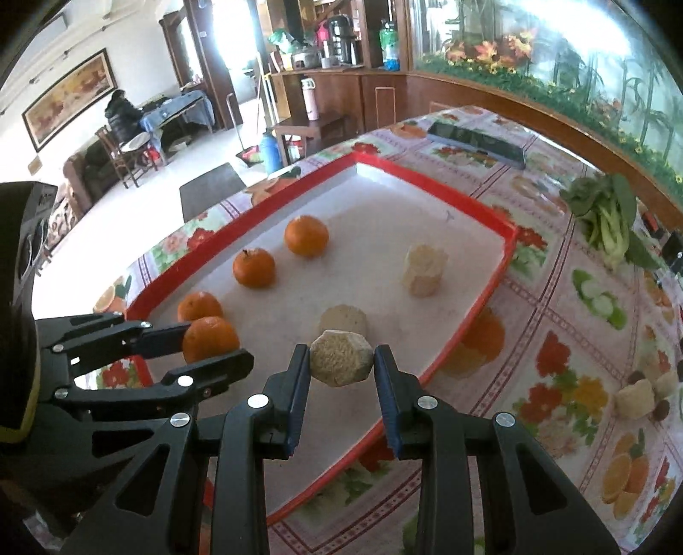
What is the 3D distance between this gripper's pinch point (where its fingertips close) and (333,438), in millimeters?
54

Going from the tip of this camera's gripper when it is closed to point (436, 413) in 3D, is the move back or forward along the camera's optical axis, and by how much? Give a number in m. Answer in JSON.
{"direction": "back", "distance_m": 0.060}

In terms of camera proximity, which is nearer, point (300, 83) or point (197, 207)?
point (197, 207)

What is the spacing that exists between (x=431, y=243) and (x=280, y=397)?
184 mm

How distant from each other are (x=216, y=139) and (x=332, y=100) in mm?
2199

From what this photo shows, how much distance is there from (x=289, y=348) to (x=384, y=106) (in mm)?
1424

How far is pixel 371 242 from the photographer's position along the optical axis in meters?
0.224

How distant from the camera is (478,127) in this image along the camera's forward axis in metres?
0.380

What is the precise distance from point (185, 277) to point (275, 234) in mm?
95

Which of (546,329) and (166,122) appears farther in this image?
(166,122)

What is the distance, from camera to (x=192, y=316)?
0.162 meters

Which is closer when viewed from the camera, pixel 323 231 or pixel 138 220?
pixel 323 231

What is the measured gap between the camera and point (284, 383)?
87 mm

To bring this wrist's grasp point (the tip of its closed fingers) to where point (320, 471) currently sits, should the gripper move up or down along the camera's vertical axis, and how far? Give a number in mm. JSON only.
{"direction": "down", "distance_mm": 71}

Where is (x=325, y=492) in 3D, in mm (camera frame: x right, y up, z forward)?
(-8, -120, 117)

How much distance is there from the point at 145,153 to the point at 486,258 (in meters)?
3.726

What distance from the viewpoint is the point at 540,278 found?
18.4 cm

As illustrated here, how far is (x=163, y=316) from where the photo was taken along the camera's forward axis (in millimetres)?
197

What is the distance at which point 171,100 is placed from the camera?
223.3cm

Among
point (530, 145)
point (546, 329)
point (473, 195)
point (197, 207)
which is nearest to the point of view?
point (546, 329)

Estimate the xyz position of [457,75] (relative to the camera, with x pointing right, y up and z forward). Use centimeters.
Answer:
(55.1, 97.4, 83.8)

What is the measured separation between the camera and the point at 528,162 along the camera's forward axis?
303 millimetres

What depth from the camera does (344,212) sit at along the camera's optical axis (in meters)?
0.251

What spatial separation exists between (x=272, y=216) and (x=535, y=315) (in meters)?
0.255

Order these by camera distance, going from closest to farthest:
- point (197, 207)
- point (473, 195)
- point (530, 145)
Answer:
point (473, 195)
point (530, 145)
point (197, 207)

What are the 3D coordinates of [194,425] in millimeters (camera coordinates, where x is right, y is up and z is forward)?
(-45, -43, 64)

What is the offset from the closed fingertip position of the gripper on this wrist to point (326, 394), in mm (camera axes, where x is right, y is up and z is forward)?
(-9, -31, 23)
